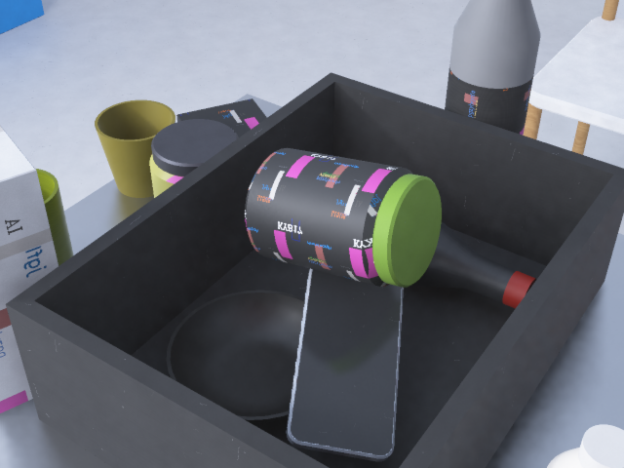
How wide is the jar @ (344, 216) from the gripper's point of view? A rough figure will do. Reply in plain English.
The width of the jar @ (344, 216) is 0.09 m.
Of the two, the bowl and the cup @ (134, 152), which is closest to the camera? Reply in plain English.
Measured from the camera, the closer of the bowl and the cup @ (134, 152) is the bowl.
how long is the thing, the jar @ (344, 216)
A rough figure will do. Reply in plain English.
The longest measurement of the jar @ (344, 216) is around 0.15 m.
How far away does the phone sit from the point where this was shot? A rough figure will do. Reply in plain English.
The phone sits 0.65 m from the camera.
Could you estimate how far the jar @ (344, 216) is from the camera? A rough figure will do. Reply in plain English.
The depth of the jar @ (344, 216) is 0.62 m.
